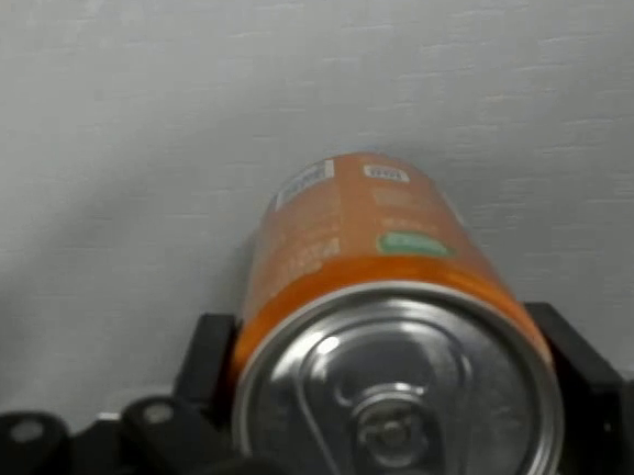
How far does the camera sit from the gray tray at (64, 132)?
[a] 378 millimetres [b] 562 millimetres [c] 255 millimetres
c
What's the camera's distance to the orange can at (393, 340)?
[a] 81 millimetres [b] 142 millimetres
b
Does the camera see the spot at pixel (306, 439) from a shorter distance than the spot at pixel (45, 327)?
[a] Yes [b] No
a
